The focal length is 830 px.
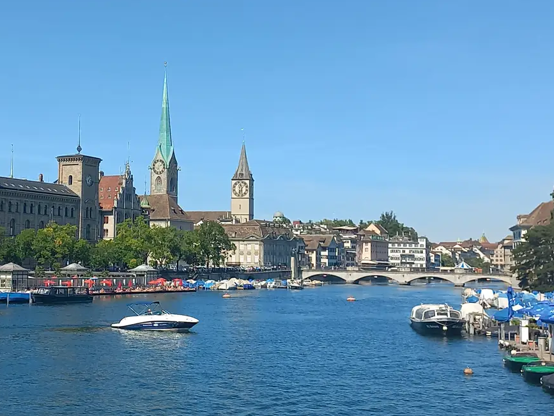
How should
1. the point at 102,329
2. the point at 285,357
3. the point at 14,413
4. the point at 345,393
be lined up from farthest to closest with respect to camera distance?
the point at 102,329 > the point at 285,357 > the point at 345,393 > the point at 14,413

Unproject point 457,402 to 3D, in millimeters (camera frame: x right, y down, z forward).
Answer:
(9737, 10514, 46038)

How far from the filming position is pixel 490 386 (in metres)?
50.2

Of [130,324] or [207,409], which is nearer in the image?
[207,409]

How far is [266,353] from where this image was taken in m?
65.6

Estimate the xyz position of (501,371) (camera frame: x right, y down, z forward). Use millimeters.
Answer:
(14724, 10718, 55822)

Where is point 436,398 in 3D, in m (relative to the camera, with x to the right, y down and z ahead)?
(8.85, 10.56, 47.12)

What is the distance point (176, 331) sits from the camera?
257 ft

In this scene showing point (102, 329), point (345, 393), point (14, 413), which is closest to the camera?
point (14, 413)

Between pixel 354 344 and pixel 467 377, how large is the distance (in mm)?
19861

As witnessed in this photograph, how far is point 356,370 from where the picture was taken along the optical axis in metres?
57.4

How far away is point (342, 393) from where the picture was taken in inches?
1895

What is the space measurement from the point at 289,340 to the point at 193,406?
32.9 metres

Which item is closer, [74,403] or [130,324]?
[74,403]

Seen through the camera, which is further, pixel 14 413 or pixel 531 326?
pixel 531 326

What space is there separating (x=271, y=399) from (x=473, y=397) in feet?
36.9

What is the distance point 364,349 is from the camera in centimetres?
6892

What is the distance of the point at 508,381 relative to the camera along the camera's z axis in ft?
170

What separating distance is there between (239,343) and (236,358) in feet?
32.3

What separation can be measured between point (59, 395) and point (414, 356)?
3001 centimetres

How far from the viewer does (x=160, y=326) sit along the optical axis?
78.8 meters

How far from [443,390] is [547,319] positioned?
932cm

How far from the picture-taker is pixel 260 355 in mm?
63825
